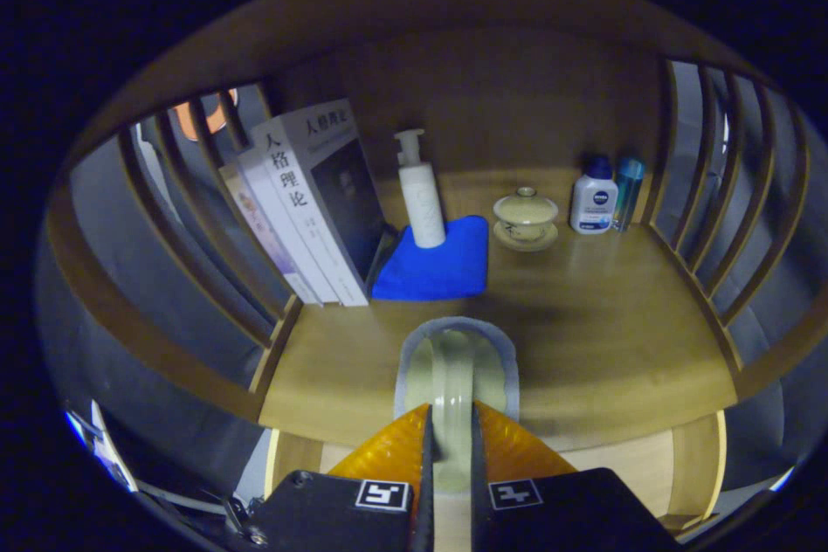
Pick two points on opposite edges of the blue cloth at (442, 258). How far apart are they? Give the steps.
Real size ≈ 12.4 cm
Edges: (385, 263), (486, 255)
Size in pixels = √((486 - 385)² + (263 - 255)²) = 101 px
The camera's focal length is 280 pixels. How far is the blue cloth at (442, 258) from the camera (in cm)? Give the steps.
Distance = focal length · real size / size in pixels = 280 · 12.4 / 101 = 34.4 cm
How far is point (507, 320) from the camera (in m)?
0.287
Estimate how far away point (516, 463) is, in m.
0.080
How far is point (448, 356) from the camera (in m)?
0.144
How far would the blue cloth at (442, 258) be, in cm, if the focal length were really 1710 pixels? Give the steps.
Distance = focal length · real size / size in pixels = 1710 · 12.4 / 101 = 209.9 cm
